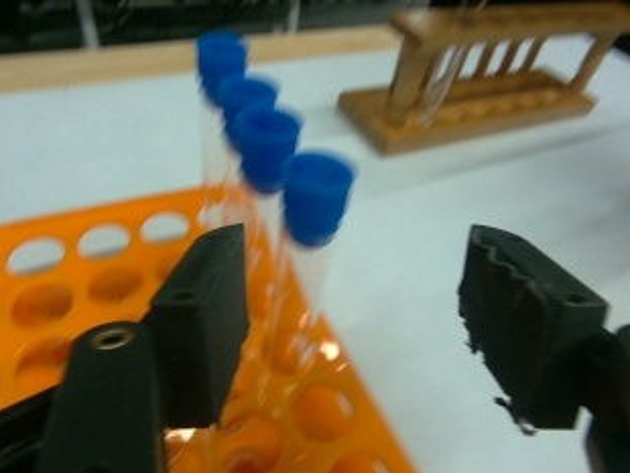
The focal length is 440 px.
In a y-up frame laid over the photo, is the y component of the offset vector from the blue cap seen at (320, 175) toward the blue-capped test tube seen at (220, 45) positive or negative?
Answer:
Positive.
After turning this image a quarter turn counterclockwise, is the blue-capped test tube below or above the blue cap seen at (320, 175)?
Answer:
Below.
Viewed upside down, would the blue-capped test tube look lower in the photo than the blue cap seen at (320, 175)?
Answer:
Yes.
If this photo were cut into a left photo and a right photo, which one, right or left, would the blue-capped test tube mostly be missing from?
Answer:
Right.
